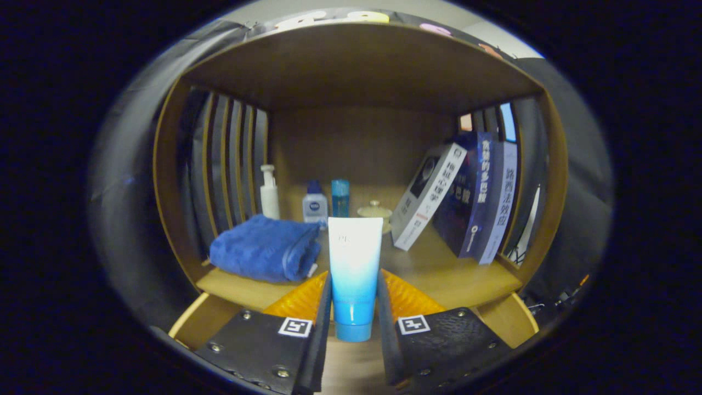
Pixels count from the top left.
Tell me which of pixel column 266, row 137 and pixel column 291, row 204 sits nearer to the lens.
Pixel column 266, row 137.
what's the real distance pixel column 463, row 100 to pixel column 423, row 176
About 0.238 m.
pixel column 281, row 250 vs pixel column 463, row 100, which is further away
Pixel column 463, row 100.
How far would I have to move to get from pixel column 243, row 144 to pixel column 269, row 133 in a straight line?
About 0.122 m.
